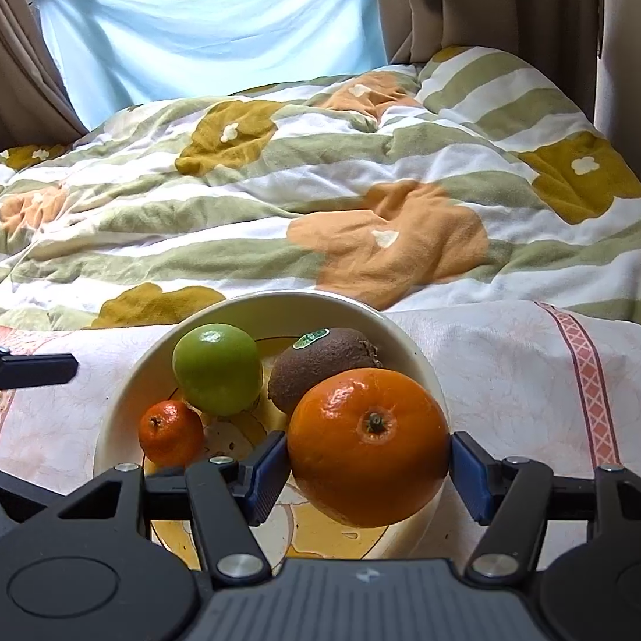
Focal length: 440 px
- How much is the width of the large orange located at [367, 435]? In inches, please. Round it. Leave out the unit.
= 2
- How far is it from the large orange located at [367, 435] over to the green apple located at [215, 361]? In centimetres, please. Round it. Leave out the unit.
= 13
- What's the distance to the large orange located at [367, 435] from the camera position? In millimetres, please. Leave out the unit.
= 122
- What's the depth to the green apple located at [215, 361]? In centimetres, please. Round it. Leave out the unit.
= 23
